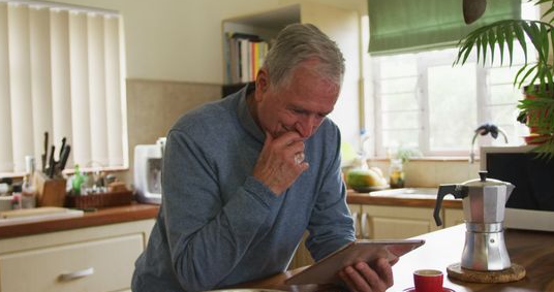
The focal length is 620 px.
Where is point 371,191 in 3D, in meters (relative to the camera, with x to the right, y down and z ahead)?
(0.53, 0.25, 3.44)

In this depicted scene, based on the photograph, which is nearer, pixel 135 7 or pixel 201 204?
pixel 201 204

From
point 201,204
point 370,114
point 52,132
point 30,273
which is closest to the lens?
point 201,204

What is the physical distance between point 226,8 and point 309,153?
9.23ft

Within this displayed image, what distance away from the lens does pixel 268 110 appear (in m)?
1.37

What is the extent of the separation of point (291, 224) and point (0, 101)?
2.27m

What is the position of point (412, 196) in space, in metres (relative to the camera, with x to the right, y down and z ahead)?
(0.67, 0.25, 3.06)

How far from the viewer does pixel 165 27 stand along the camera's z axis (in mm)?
3848

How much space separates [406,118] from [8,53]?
7.68 feet

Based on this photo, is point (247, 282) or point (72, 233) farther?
point (72, 233)

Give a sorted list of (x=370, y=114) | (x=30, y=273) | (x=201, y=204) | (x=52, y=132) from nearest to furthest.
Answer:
(x=201, y=204), (x=30, y=273), (x=52, y=132), (x=370, y=114)

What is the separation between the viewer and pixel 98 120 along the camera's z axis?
3560 millimetres

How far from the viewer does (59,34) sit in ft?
11.1

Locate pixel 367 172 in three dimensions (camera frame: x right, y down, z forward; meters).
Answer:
(0.51, 0.15, 3.48)

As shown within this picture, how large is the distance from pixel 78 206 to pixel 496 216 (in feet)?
7.51

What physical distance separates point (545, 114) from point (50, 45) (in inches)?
102

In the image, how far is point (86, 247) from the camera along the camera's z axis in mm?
2794

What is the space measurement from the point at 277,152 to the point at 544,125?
2.90 feet

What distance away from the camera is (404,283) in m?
1.36

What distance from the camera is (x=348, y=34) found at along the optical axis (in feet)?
12.8

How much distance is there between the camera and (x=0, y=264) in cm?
253

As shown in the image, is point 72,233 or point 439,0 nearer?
point 72,233

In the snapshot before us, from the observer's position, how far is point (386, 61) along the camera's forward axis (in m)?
4.03
